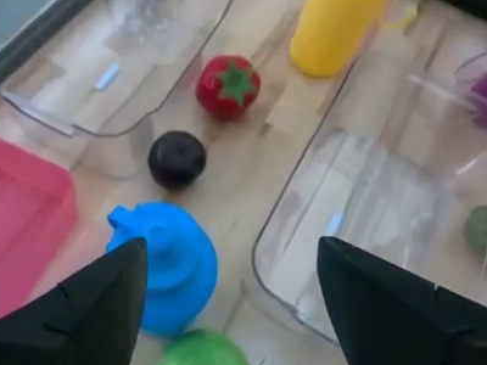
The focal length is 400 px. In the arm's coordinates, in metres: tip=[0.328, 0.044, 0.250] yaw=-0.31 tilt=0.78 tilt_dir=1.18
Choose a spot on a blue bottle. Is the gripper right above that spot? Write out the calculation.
Blue bottle: pixel (180, 250)
Going straight down, the gripper lands at: (200, 310)
Offset right in the image: about -0.013 m
Offset up in the image: about 0.023 m
Image right, in the arm's axes = (cos(yaw), sin(yaw)) = (cos(-0.31), sin(-0.31)) = (0.952, -0.305)
Image up, in the arm's axes = (-sin(yaw), cos(yaw)) = (0.305, 0.952)
Move = offset right * image right + offset up * image up = -0.013 * (0.952, -0.305) + 0.023 * (0.305, 0.952) = (-0.005, 0.026) m
Goal = tip + move = (0.328, 0.044) + (-0.005, 0.026) = (0.323, 0.070) m
Length of the move = sqrt((-0.005)^2 + 0.026^2) = 0.026 m
Lined up (within 0.02 m)? 0.026 >= 0.02, so no
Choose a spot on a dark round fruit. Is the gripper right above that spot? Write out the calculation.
Dark round fruit: pixel (178, 153)
Going straight down, the gripper lands at: (200, 310)
Offset right in the image: about -0.014 m
Offset up in the image: about 0.150 m
Image right, in the arm's axes = (cos(yaw), sin(yaw)) = (cos(-0.31), sin(-0.31)) = (0.952, -0.305)
Image up, in the arm's axes = (-sin(yaw), cos(yaw)) = (0.305, 0.952)
Move = offset right * image right + offset up * image up = -0.014 * (0.952, -0.305) + 0.150 * (0.305, 0.952) = (0.032, 0.147) m
Goal = tip + move = (0.328, 0.044) + (0.032, 0.147) = (0.360, 0.191) m
Length of the move = sqrt(0.032^2 + 0.147^2) = 0.150 m
Lined up (within 0.02 m)? 0.150 >= 0.02, so no
